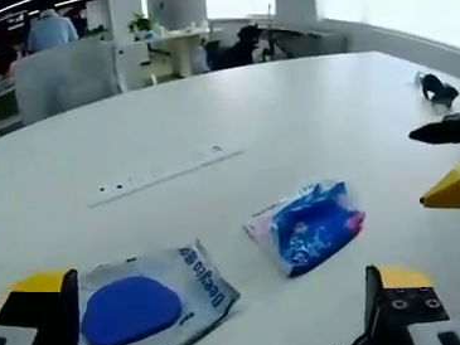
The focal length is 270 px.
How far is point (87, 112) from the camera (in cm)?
80.2
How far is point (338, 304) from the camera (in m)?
0.227
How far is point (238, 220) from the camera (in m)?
0.353
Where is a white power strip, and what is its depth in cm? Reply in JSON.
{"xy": [119, 188], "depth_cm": 43.8}
